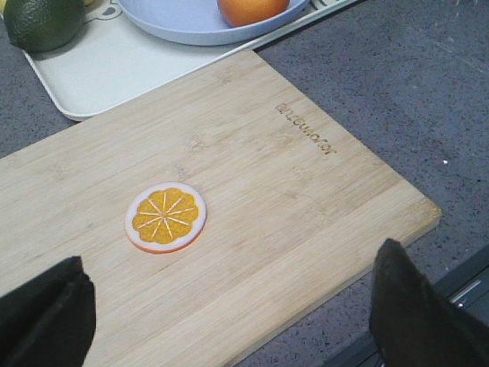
the plate observed depth	48 centimeters.
width (the orange at <165, 219>)	6 centimeters.
